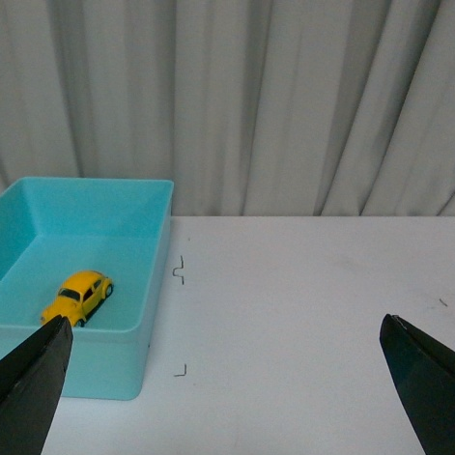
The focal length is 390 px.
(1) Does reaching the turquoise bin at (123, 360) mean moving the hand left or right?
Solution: My answer: left.
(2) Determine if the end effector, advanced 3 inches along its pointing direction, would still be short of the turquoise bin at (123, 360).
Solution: Yes.
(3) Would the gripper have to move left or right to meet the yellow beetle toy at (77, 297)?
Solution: Pretty sure it's left.
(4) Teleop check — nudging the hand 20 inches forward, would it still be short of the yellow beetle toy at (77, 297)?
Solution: No.
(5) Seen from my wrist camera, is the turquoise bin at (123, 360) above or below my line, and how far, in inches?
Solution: 7.3 inches down in the wrist view.
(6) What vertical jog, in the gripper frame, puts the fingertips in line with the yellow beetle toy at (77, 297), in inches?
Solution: Move 7.8 inches down.
